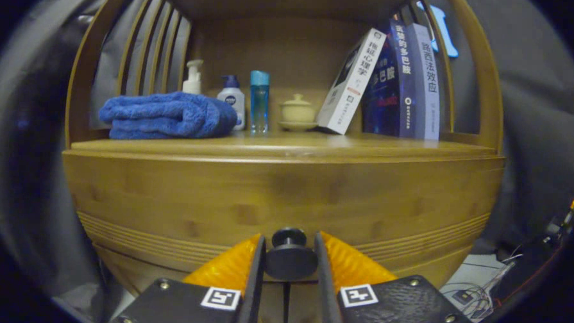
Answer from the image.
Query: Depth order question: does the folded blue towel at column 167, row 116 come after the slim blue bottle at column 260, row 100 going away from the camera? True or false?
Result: false
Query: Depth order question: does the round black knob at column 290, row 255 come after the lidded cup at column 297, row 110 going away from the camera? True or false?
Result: false
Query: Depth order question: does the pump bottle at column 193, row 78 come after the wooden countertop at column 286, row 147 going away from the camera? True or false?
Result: true
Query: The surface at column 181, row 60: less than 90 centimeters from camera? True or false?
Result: true
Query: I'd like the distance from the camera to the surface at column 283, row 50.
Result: 470 millimeters, roughly.
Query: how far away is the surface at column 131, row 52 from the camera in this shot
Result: Looks like 232 millimeters.
